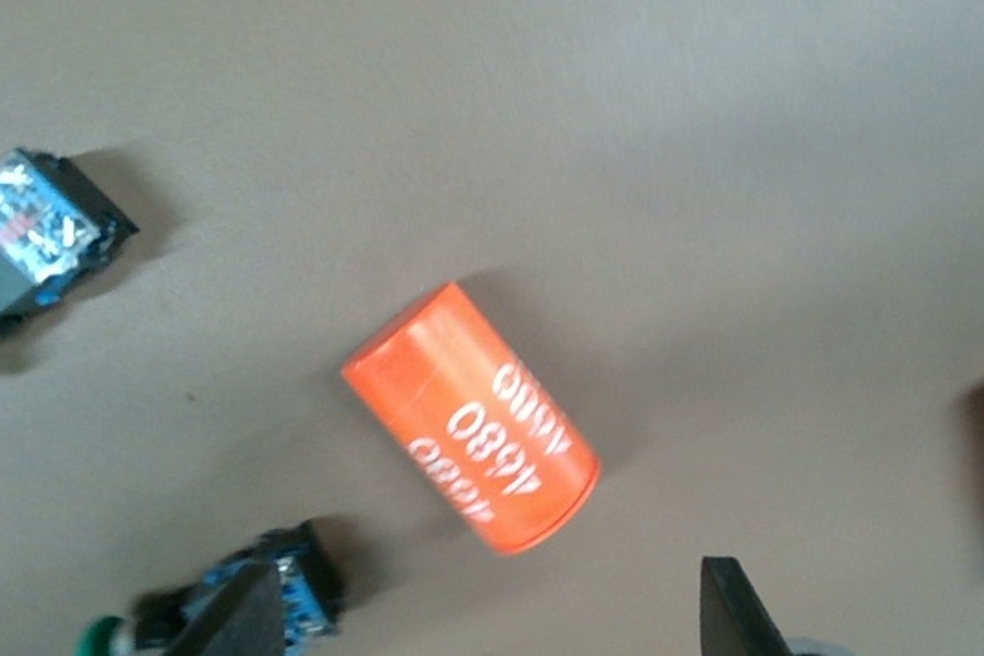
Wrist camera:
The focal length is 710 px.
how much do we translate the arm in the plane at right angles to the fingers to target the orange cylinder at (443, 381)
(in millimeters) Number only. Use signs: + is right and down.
(-19, -36)
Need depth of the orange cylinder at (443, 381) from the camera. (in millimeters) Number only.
214
